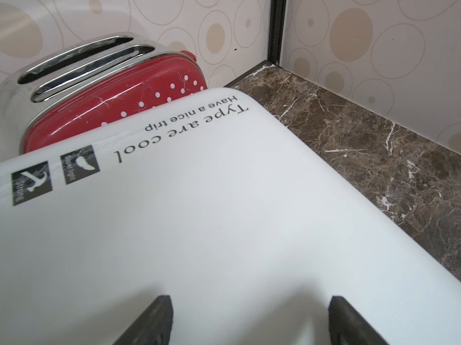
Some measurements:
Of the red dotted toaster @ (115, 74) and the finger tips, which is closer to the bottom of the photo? the finger tips
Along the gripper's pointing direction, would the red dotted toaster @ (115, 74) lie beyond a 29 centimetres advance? no
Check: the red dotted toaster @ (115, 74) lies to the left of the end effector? yes
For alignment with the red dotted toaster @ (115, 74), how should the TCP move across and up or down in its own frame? left 15.5 centimetres and up 8.7 centimetres
